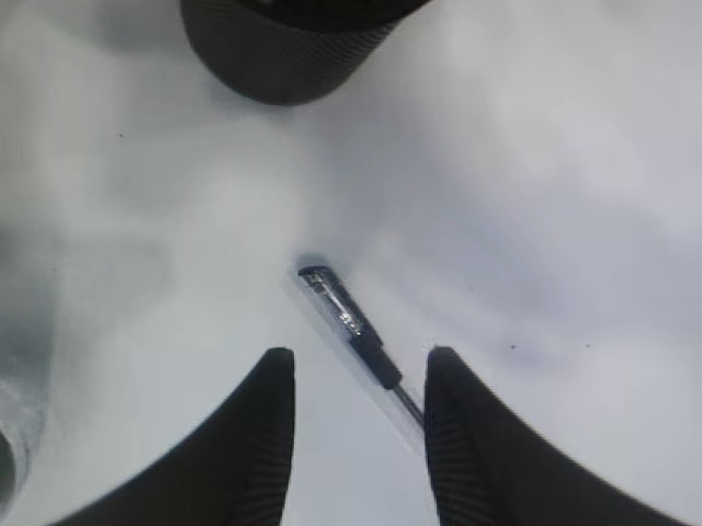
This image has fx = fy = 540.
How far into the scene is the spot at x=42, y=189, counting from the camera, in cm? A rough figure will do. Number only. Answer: 21
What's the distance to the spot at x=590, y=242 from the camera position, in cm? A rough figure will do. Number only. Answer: 27
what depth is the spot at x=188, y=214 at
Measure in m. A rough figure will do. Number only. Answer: 0.22
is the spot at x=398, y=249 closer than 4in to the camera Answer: No
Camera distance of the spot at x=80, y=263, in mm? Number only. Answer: 215
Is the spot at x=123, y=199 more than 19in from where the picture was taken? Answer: No
